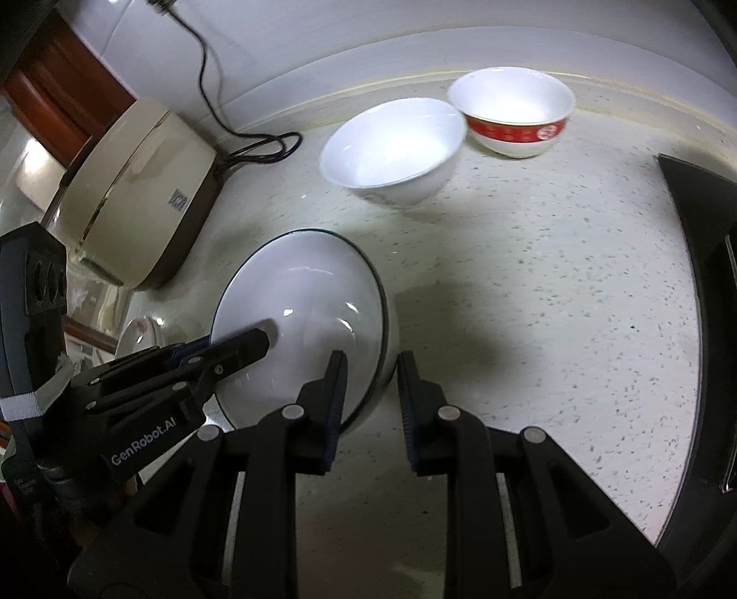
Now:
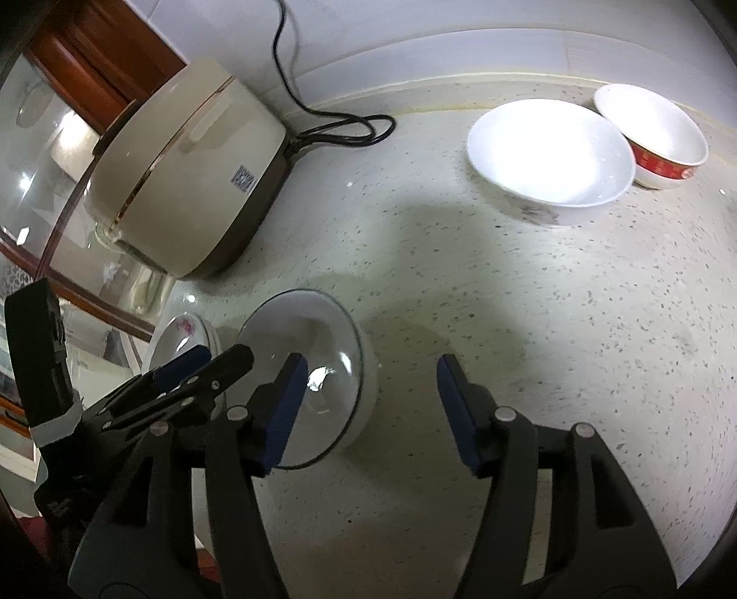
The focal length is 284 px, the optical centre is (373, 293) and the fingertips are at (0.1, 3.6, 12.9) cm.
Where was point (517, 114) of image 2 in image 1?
[369, 119]
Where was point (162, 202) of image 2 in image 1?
[116, 224]
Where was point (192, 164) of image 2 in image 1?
[138, 191]
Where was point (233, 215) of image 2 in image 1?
[172, 232]
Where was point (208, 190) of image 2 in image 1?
[151, 211]
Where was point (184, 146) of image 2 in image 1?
[130, 177]
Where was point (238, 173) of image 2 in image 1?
[174, 195]
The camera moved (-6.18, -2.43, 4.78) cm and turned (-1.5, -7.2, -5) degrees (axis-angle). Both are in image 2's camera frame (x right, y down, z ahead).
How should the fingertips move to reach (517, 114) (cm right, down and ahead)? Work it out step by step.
In image 1: (369, 119)
Lens distortion: too large to triangulate
Depth ≈ 15.4 cm
Right of the camera ≈ 10.3 cm
Down from the camera ≈ -12.8 cm
Offset = (right, down, depth) − fingertips = (10.3, -12.8, 15.4) − (0.1, 3.6, 12.9) = (10.2, -16.4, 2.5) cm
Would closing now pinch that exact spot? no
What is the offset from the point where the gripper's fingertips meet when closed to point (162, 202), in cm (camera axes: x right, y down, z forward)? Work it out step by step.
In image 1: (116, 224)
Lens distortion: too large to triangulate
Depth ≈ 21.1 cm
Right of the camera ≈ -20.8 cm
Down from the camera ≈ -8.9 cm
Offset = (right, down, depth) − fingertips = (-20.8, -8.9, 21.1) − (0.1, 3.6, 12.9) = (-20.9, -12.5, 8.2) cm
Would closing now pinch that exact spot? no
